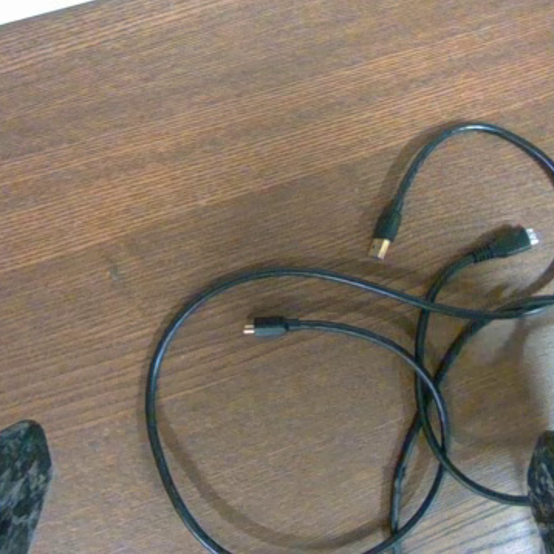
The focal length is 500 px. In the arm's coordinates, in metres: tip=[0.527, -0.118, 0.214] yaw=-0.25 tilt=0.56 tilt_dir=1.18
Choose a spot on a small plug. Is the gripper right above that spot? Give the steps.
Small plug: pixel (265, 327)
Where the gripper would land: (265, 365)
Offset right in the picture ≈ -0.001 m
Offset up in the picture ≈ 0.024 m
Picture right, in the arm's axes = (cos(yaw), sin(yaw)) = (cos(-0.25), sin(-0.25)) = (0.969, -0.247)
Picture up, in the arm's axes = (-sin(yaw), cos(yaw)) = (0.247, 0.969)
Move = offset right * picture right + offset up * picture up = -0.001 * (0.969, -0.247) + 0.024 * (0.247, 0.969) = (0.005, 0.024) m
Goal = tip + move = (0.527, -0.118) + (0.005, 0.024) = (0.532, -0.094) m
Distance to move = sqrt(0.005^2 + 0.024^2) = 0.025 m
Lined up (within 0.02 m)? 0.025 >= 0.02, so no
